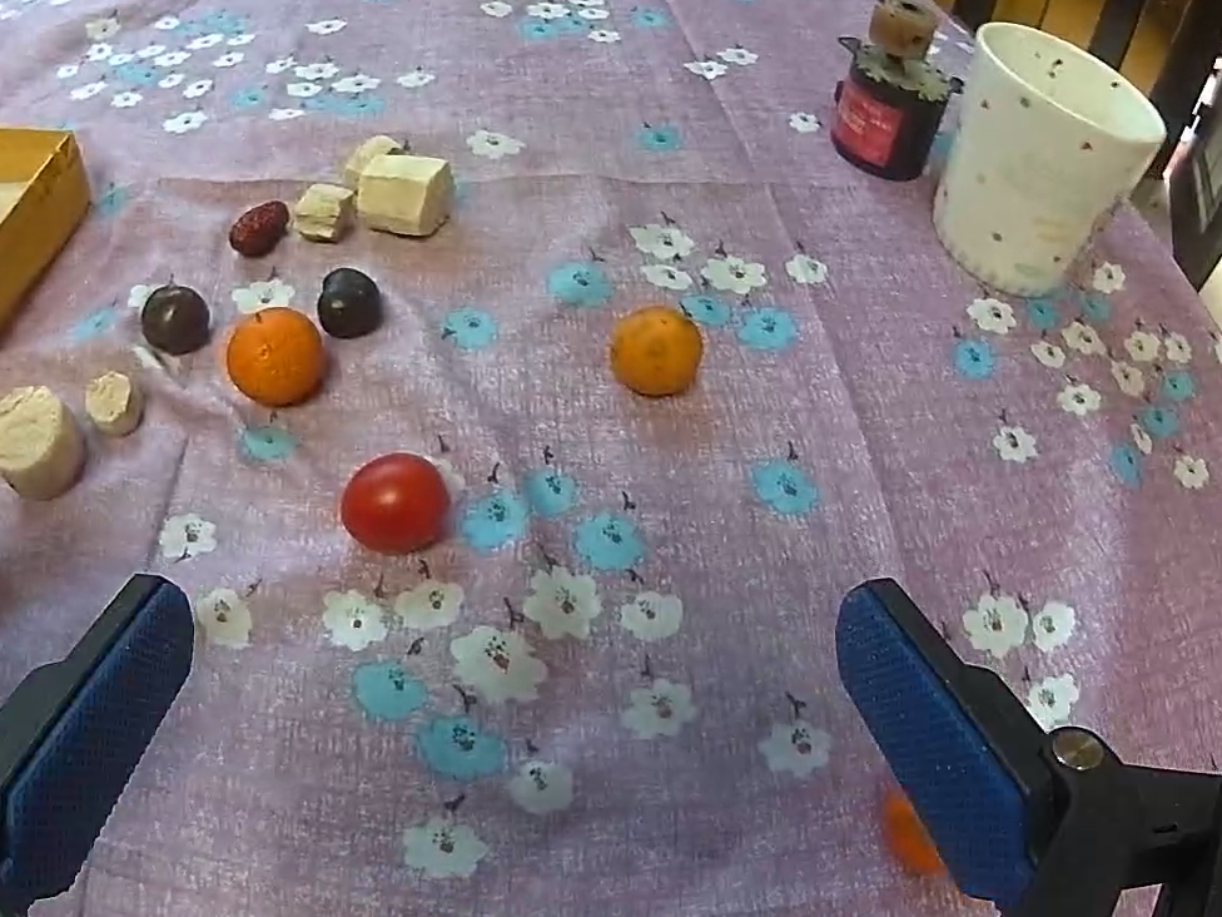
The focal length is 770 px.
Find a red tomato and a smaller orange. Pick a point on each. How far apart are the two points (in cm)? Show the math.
Red tomato: at (393, 497), depth ≈ 21.8 cm
Smaller orange: at (276, 356), depth ≈ 25.3 cm
Gap in the image plane ≈ 6.1 cm
Depth gap = 25.3 - 21.8 = 3.5 cm
Distance = sqrt(gap in the image plane^2 + depth gap^2) = sqrt(6.1^2 + 3.5^2) = 7.0 cm
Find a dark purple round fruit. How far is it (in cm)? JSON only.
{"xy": [172, 317], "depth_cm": 27.4}
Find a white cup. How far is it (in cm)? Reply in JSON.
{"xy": [1054, 135], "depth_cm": 24.3}
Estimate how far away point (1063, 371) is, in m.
0.28
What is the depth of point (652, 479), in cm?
25.0
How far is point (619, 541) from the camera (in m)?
0.23
